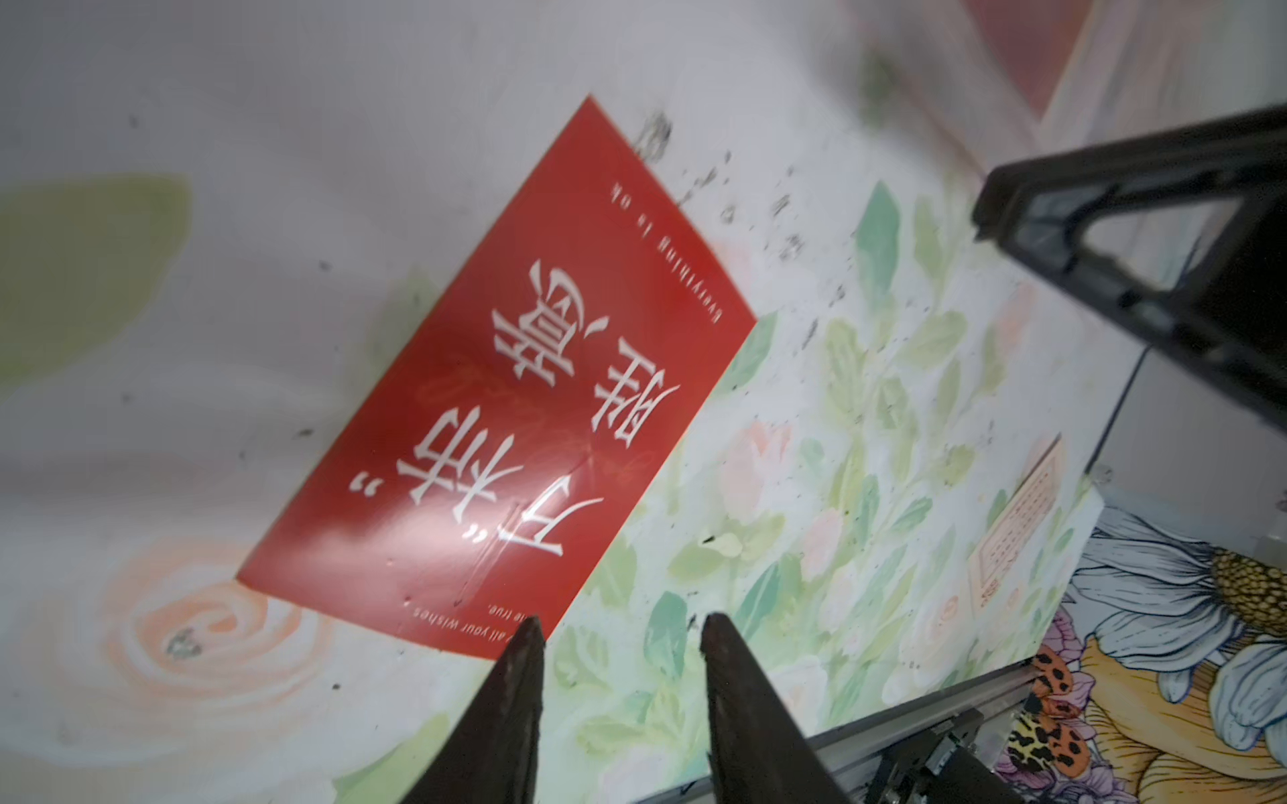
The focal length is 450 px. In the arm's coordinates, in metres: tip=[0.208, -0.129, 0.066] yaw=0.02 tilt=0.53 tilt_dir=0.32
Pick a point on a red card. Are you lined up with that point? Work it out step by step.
Red card: pixel (449, 526)
Spot straight below the gripper: (541, 505)
Gap right in the image ~ -0.028 m
Gap up in the image ~ 0.003 m
Image right, in the arm's axes = (cos(yaw), sin(yaw)) = (cos(0.02), sin(0.02)) = (1.000, 0.020)
Image up, in the arm's axes = (-sin(yaw), cos(yaw)) = (-0.020, 1.000)
Move = gap right * image right + gap up * image up = -0.028 * (1.000, 0.020) + 0.003 * (-0.020, 1.000) = (-0.028, 0.002) m
Target = tip + move = (0.208, -0.129) + (-0.028, 0.002) = (0.180, -0.127) m
Distance to move = sqrt((-0.028)**2 + 0.002**2) = 0.028 m
Lined up (within 0.02 m)? 0.028 >= 0.02, so no
